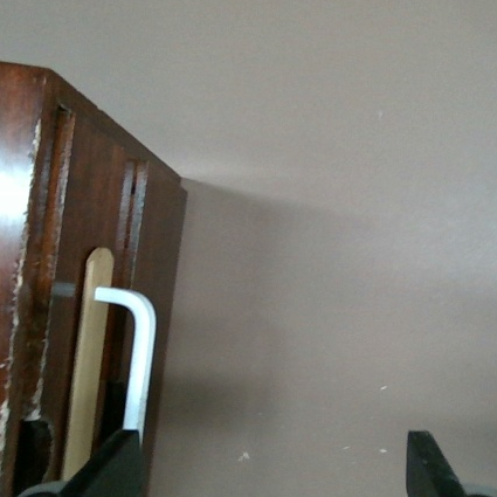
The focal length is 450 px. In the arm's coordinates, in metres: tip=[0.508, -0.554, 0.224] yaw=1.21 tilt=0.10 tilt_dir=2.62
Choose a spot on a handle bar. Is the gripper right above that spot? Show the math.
Handle bar: pixel (140, 360)
Going straight down, the gripper lands at: (286, 357)
Gap right in the picture ≈ -0.075 m
Gap up in the picture ≈ 0.022 m
Picture right, in the arm's axes = (cos(yaw), sin(yaw)) = (cos(1.21), sin(1.21)) = (0.353, 0.936)
Picture up, in the arm's axes = (-sin(yaw), cos(yaw)) = (-0.936, 0.353)
Move = gap right × picture right + gap up × picture up = -0.075 × (0.353, 0.936) + 0.022 × (-0.936, 0.353) = (-0.047, -0.062) m
Goal = tip + move = (0.508, -0.554) + (-0.047, -0.062) = (0.461, -0.616) m
Length of the move = √((-0.047)² + (-0.062)²) = 0.078 m
Lined up (within 0.02 m)? 0.078 ≥ 0.02, so no
